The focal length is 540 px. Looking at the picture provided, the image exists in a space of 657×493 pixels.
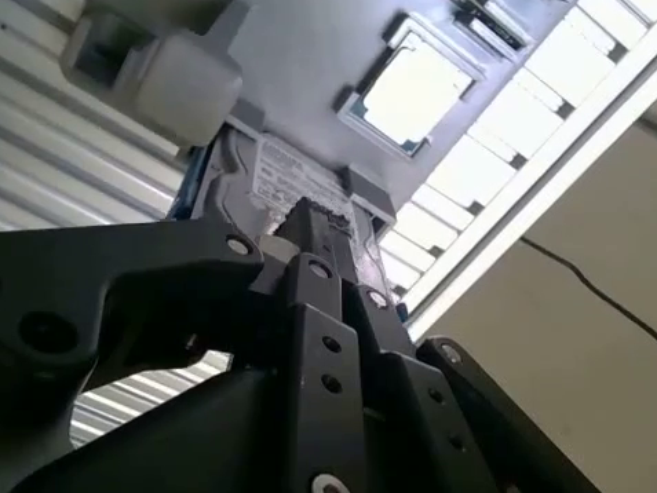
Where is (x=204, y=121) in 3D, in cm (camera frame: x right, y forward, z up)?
(-4.1, 17.9, 4.1)

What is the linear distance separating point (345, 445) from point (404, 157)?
0.885ft

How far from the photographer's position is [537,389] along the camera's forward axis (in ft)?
5.427

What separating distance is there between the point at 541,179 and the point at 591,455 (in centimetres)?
181.8

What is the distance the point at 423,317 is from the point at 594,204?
3.495 ft

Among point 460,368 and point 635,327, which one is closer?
point 460,368

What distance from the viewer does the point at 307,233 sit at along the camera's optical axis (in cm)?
13.9

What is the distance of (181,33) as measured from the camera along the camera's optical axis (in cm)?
17.1

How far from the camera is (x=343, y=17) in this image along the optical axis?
29.3cm

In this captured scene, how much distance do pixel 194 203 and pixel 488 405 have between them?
0.462 ft

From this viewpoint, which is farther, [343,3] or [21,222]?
[21,222]

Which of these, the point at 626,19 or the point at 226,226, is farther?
the point at 626,19

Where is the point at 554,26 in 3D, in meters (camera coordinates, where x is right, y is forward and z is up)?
(0.124, 0.307, 0.121)

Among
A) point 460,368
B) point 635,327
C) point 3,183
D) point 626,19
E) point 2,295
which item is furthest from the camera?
point 635,327

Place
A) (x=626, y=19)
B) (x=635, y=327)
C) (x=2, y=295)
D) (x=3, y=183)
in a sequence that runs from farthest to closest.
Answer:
1. (x=635, y=327)
2. (x=3, y=183)
3. (x=626, y=19)
4. (x=2, y=295)

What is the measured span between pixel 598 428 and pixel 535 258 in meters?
0.765

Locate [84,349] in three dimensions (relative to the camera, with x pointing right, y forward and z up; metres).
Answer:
(-0.031, 0.066, -0.013)

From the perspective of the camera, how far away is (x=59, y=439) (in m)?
0.066

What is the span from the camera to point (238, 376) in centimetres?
8.3

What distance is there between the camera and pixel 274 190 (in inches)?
9.96

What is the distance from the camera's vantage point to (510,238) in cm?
37.9

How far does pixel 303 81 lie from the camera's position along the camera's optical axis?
30.9 cm

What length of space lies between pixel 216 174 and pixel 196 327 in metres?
0.146
